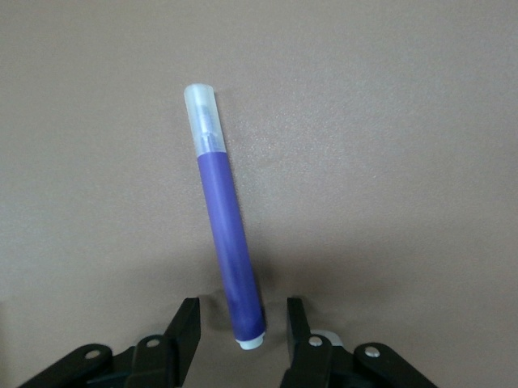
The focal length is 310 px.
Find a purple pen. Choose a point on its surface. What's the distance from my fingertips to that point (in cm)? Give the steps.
Where the fingertips would meet: at (241, 315), depth ≈ 16.4 cm
Purple pen: at (227, 225), depth ≈ 14.5 cm
Ahead = object depth - fingertip depth = 14.5 - 16.4 = -1.9 cm
Right of the fingertips ≈ -0.6 cm
Down from the fingertips ≈ -4.9 cm
Total distance = sqrt(ahead^2 + right^2 + down^2) = sqrt((-1.9)^2 + (-0.6)^2 + (-4.9)^2) = 5.3 cm
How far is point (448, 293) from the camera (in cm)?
14.8
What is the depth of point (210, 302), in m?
0.16
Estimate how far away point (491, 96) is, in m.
0.15
